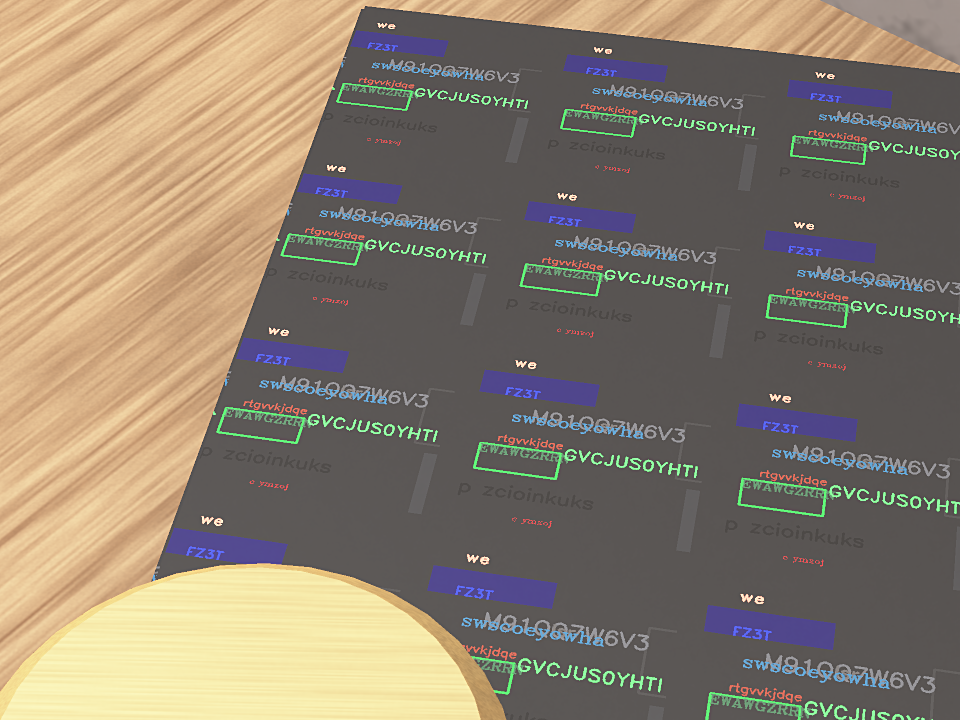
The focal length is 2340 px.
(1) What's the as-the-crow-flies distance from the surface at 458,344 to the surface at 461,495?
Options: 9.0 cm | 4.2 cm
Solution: 4.2 cm
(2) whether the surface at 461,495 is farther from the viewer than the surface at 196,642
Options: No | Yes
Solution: Yes
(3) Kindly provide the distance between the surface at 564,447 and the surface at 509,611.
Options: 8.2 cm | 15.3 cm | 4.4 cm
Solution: 4.4 cm
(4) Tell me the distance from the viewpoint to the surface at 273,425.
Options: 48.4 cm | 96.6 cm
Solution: 48.4 cm
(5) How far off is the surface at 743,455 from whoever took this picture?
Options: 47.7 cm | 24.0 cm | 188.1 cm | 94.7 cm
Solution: 47.7 cm
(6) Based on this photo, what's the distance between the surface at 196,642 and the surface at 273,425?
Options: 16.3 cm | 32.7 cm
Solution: 16.3 cm
